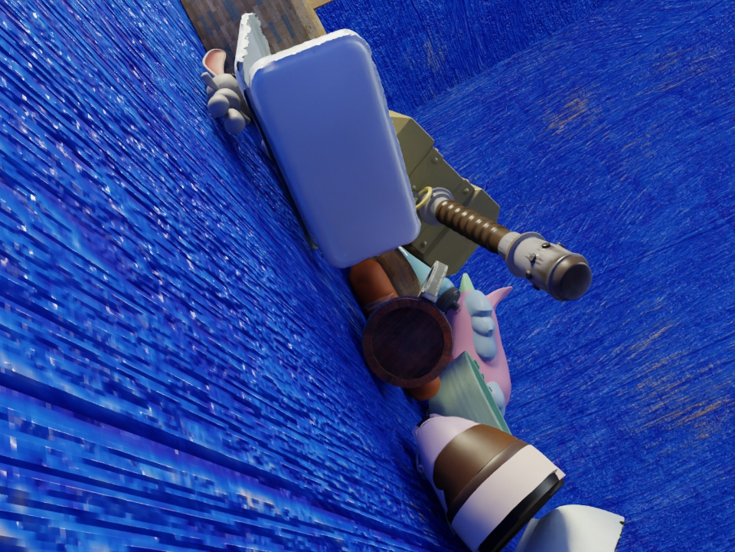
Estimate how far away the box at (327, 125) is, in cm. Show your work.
Opposite edges: (252, 14), (350, 267)
Real size ≈ 22.4 cm
Apparent size = √((350 - 252)² + (267 - 14)²) = 271 px
Focal length ≈ 700 px
Depth = focal length × real size / apparent size = 700 × 22.4 / 271 = 57.9 cm
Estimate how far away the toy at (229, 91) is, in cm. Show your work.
Opposite edges: (206, 52), (238, 134)
Real size ≈ 6.8 cm
Apparent size = √((238 - 206)² + (134 - 52)²) = 88 px
Depth = focal length × real size / apparent size = 700 × 6.8 / 88 = 54.1 cm
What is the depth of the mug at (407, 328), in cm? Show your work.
Opposite edges: (365, 260), (427, 384)
Real size ≈ 13.2 cm
Apparent size = √((427 - 365)² + (384 - 260)²) = 139 px
Depth = focal length × real size / apparent size = 700 × 13.2 / 139 = 66.5 cm
